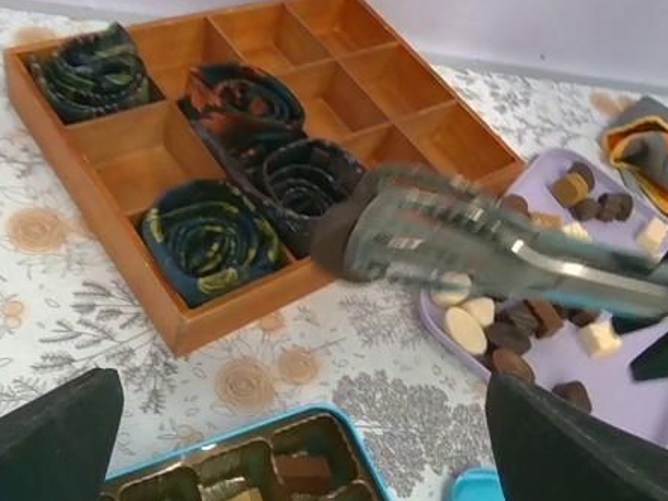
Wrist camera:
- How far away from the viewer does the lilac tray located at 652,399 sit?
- About 51.9 cm from the camera.
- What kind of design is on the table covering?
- It has a pattern of flowers and leafy sprigs on a pale background.
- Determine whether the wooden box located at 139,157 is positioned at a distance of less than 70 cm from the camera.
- Yep
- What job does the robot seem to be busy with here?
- It seems to be sorting chocolates, moving a dark one with a pair of tongs.
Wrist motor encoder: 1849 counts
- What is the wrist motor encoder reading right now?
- The wrist motor encoder reads 1849 counts.
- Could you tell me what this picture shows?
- A blurred pair of tongs holds a dark piece above a table with a divided wooden box of rolled fabric, a lilac tray of assorted chocolates and a blue-rimmed container.
